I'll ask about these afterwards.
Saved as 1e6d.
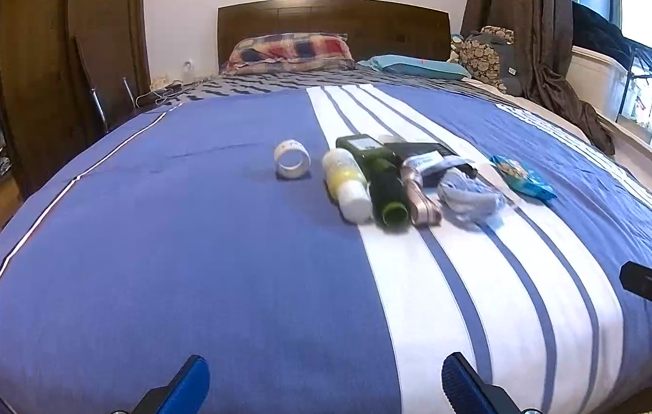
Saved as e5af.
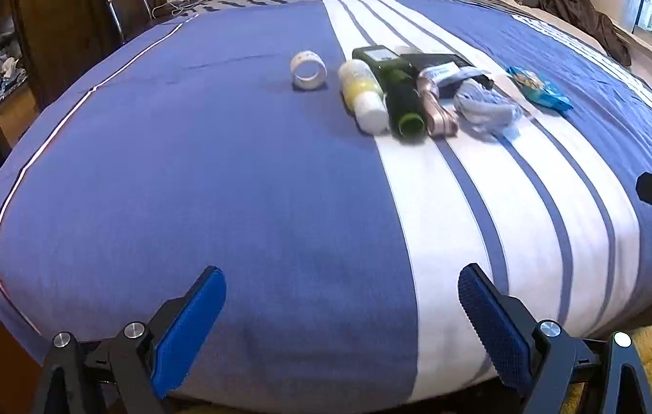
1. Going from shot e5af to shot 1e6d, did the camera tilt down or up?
Up
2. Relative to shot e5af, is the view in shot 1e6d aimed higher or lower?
Higher
